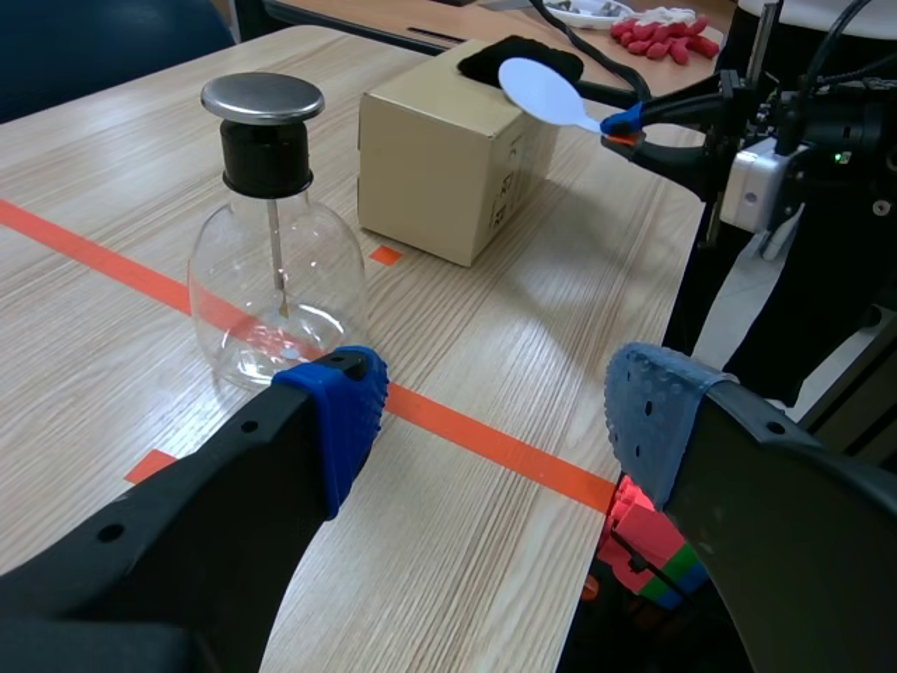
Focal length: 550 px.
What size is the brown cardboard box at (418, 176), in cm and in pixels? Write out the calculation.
True size ≈ 13.5 cm
Opposite edges: (373, 230), (495, 89)
Apparent size = √((495 − 373)² + (230 − 89)²) = 186 px
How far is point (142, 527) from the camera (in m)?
0.07
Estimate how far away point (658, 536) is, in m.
0.25
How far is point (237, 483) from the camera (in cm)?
8.5
